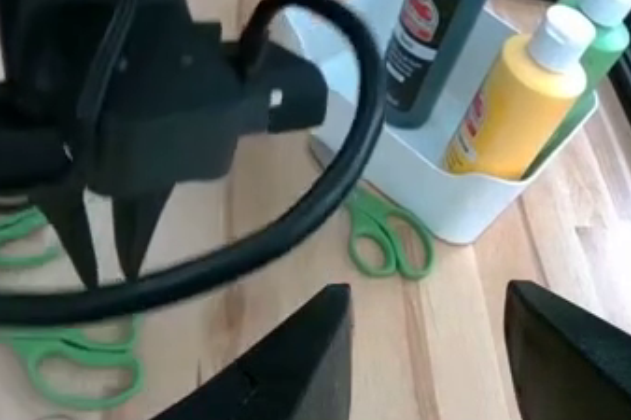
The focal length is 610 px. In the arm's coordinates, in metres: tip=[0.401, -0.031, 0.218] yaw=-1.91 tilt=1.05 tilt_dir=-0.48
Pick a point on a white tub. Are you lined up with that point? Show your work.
White tub: pixel (432, 187)
Spot straight below the gripper: below the picture
Gap right in the picture ≈ 0.063 m
Gap up in the picture ≈ 0.199 m
Picture right, in the arm's axes = (cos(yaw), sin(yaw)) = (cos(-1.91), sin(-1.91)) = (-0.333, -0.943)
Picture up, in the arm's axes = (-sin(yaw), cos(yaw)) = (0.943, -0.333)
Move = gap right × picture right + gap up × picture up = 0.063 × (-0.333, -0.943) + 0.199 × (0.943, -0.333) = (0.167, -0.126) m
New position = tip + move = (0.401, -0.031) + (0.167, -0.126) = (0.568, -0.157) m
Length of the move = √(0.167² + (-0.126)²) = 0.209 m
Lined up (within 0.02 m)? 0.209 ≥ 0.02, so no
